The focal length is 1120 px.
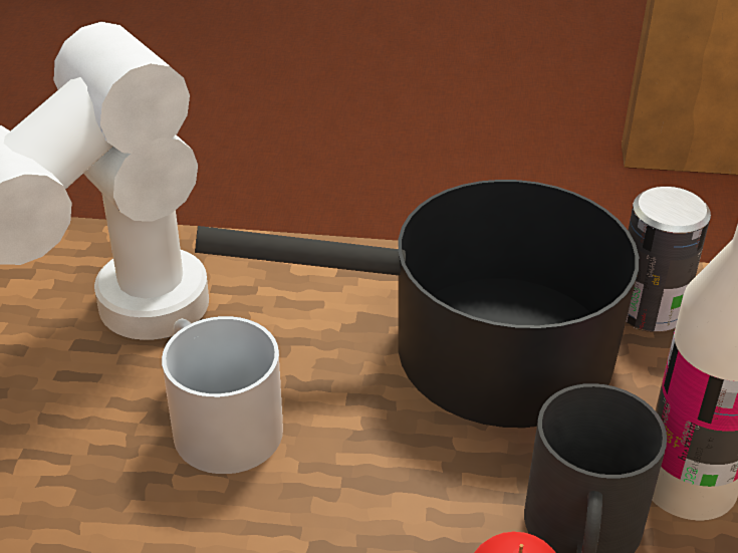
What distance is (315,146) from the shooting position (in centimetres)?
238.3

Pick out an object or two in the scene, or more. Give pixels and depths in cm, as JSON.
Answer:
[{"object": "mug", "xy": [229, 418], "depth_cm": 85.7}, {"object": "can", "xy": [665, 254], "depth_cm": 96.9}, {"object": "pot", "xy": [494, 277], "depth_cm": 108.2}]

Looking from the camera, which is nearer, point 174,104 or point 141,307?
point 174,104

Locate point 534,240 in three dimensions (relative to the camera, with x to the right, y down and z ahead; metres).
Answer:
(0.154, -0.034, 1.048)

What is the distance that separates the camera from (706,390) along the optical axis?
784 millimetres

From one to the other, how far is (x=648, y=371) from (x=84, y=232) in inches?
22.41

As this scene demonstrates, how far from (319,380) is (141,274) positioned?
18.4cm

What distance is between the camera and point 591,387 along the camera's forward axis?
833mm

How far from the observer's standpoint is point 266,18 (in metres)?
2.83

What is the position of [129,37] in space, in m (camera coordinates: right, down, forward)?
(-0.192, -0.191, 0.900)

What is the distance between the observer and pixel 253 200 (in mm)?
2230

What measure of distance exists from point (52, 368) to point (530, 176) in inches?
58.20

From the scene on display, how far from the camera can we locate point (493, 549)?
30.29 inches

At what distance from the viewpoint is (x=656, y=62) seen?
216.8 cm

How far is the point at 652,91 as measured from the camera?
7.245 feet

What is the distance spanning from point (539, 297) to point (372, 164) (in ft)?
4.28

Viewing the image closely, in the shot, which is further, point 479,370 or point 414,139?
point 414,139

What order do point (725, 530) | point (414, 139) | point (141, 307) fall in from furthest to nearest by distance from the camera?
point (414, 139) → point (141, 307) → point (725, 530)
